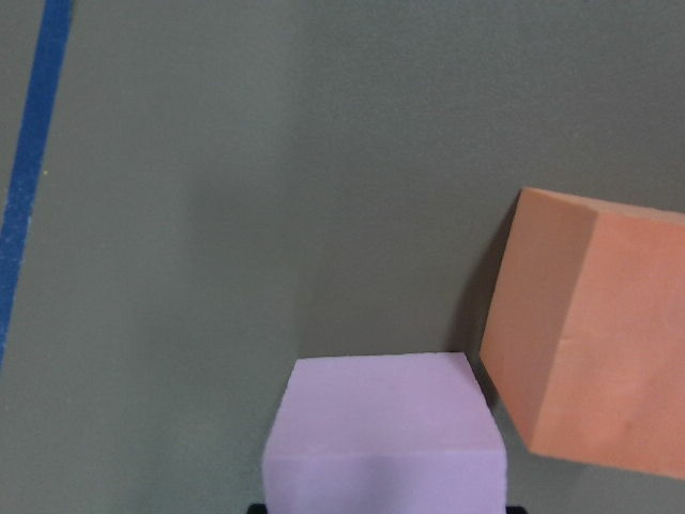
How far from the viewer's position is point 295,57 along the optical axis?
161 millimetres

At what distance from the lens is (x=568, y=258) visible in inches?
4.70

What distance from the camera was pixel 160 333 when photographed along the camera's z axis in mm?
187

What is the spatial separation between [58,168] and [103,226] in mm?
25

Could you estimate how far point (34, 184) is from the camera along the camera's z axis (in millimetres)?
176

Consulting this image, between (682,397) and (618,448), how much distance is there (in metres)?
0.019

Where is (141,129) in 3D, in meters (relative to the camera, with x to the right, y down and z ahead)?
(-0.069, -0.043, 0.169)

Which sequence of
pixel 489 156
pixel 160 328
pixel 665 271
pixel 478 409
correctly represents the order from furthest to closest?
pixel 160 328 > pixel 489 156 > pixel 478 409 > pixel 665 271

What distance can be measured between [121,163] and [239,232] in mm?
47

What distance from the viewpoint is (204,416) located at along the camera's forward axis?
0.636 ft

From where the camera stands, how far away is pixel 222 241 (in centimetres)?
17.7

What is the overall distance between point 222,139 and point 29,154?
70mm

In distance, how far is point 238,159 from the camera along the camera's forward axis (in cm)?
17.0

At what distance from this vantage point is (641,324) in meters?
0.113

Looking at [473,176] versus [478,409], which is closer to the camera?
[478,409]

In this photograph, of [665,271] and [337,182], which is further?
[337,182]

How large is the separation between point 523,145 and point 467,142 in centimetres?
1.9

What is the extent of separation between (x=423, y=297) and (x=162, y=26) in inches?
5.01

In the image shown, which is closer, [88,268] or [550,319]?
[550,319]

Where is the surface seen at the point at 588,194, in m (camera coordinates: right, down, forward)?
(0.083, -0.021, 0.167)

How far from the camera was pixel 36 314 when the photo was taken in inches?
7.39

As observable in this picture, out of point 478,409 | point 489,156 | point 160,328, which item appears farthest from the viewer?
point 160,328

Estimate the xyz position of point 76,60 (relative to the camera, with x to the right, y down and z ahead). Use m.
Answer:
(-0.089, -0.065, 0.165)
